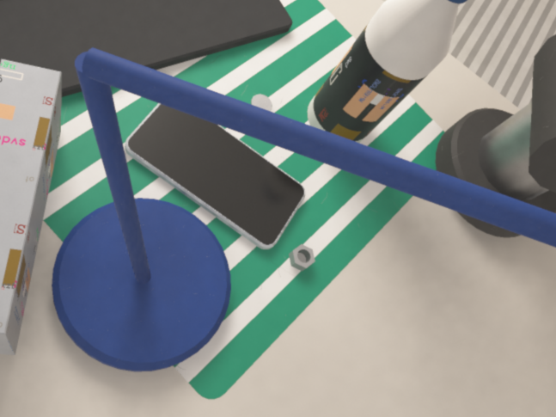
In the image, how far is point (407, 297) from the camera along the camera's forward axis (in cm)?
53.0

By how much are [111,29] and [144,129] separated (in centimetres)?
10.3

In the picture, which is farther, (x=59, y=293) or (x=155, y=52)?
(x=155, y=52)

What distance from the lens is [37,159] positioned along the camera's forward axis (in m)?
0.366

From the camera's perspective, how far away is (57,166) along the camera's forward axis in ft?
1.509

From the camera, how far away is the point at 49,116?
1.246ft

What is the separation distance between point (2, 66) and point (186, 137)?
0.165m

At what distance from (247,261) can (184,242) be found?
0.061m

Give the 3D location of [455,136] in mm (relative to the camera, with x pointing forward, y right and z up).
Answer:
(581, 180, 73)

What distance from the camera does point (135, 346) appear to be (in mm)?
412

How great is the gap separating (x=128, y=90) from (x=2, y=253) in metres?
0.175

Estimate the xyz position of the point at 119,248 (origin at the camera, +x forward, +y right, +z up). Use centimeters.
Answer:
(43.4, -12.3, -3.1)

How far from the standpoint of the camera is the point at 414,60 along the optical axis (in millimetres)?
441

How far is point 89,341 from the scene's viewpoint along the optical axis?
15.83 inches

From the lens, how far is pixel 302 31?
60.7 centimetres
